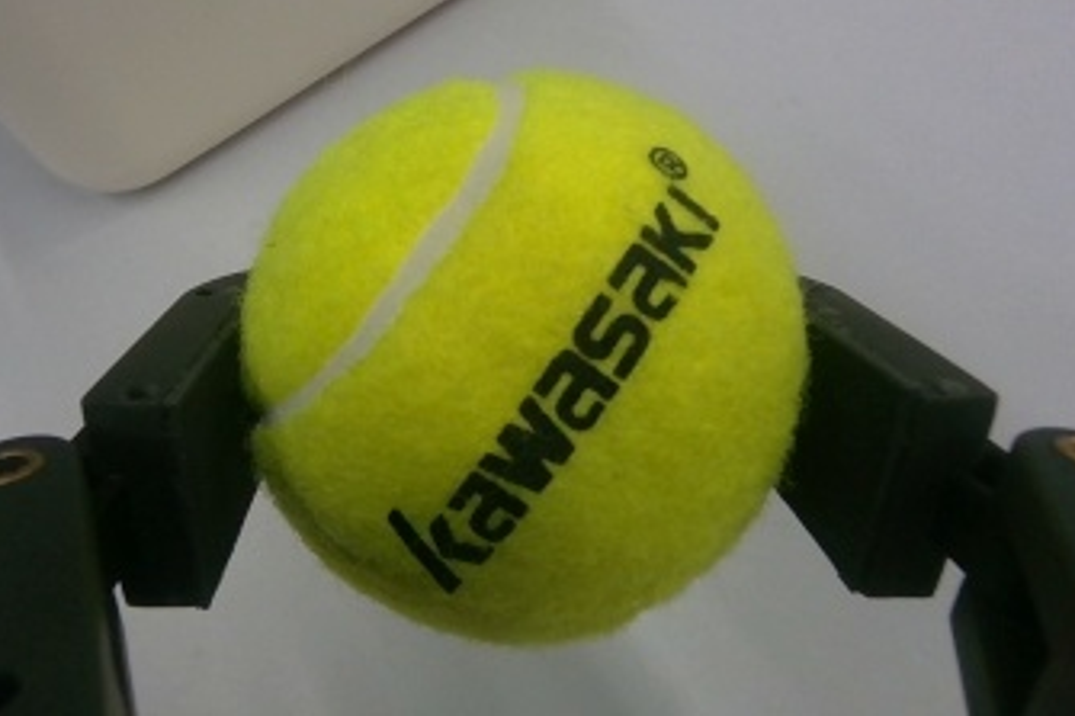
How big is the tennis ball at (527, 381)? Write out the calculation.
Real size ≈ 6.2 cm
Edges: (492, 83), (559, 641)
Apparent size = √((559 - 492)² + (641 - 83)²) = 562 px
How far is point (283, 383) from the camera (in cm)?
7.6
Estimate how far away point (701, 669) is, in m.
0.17
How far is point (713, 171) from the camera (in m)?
0.07
